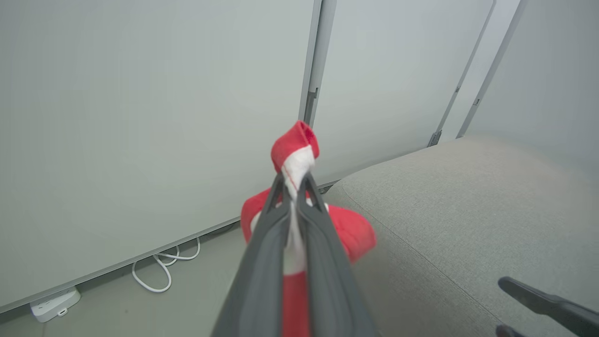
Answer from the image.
By my estimate, the spot at pixel [423, 32] is 0.89 m from the camera.
The z-distance from the camera to the spot at pixel [356, 69] is 0.79 m.
The z-distance from the camera to the spot at pixel [193, 65] is 0.49 m.
The camera sees the spot at pixel [532, 71] at a depth of 1.04 m.
In camera coordinates, the spot at pixel [124, 250] has a depth of 0.59 m.
As for the spot at pixel [541, 47] and the spot at pixel [224, 104], the farther away is the spot at pixel [541, 47].
